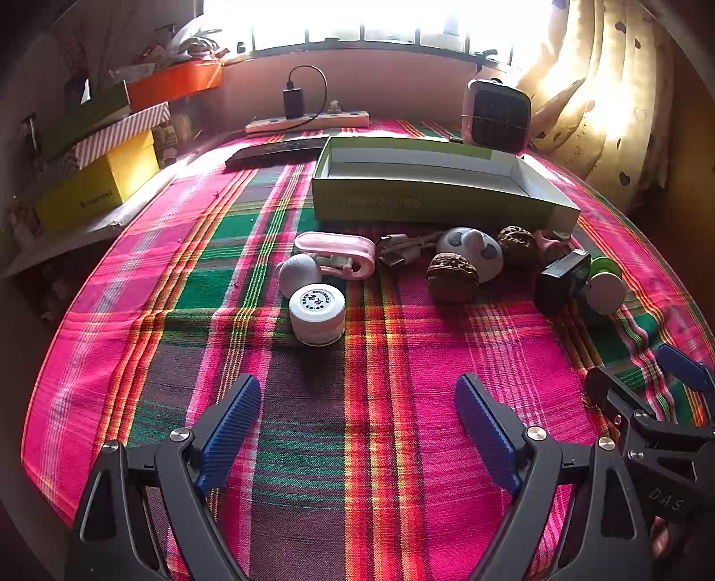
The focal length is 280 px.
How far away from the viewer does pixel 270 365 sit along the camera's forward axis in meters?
0.127

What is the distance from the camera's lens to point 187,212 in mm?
242

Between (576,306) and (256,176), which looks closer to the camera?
(576,306)

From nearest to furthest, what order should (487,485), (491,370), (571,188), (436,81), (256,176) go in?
(487,485) → (491,370) → (256,176) → (571,188) → (436,81)

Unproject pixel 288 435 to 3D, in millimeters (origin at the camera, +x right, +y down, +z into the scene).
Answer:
(-29, 55, 103)

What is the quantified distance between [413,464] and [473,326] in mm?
81

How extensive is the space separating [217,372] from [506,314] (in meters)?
0.164

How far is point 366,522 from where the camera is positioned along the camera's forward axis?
7.9 centimetres

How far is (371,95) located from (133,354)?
721 millimetres

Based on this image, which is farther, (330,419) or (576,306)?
(576,306)

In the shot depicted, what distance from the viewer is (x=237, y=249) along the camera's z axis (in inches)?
7.53

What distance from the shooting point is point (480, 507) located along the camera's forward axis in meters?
0.079

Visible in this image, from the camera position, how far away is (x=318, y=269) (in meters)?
0.149

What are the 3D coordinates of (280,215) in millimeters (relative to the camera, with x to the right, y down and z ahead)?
(-66, -75, 222)

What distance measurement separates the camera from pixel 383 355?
131mm

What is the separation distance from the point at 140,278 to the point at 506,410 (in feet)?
0.826

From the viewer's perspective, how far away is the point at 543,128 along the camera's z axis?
496 mm

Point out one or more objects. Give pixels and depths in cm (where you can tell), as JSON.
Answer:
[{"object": "curtain", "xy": [603, 90]}, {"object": "black box", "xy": [561, 279], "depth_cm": 13.0}, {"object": "white jar", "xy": [317, 313], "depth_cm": 12.5}, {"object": "charger", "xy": [294, 103], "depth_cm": 44.9}, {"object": "pink clip", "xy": [340, 250], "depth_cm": 15.2}, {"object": "small heater", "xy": [496, 114], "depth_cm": 32.1}]
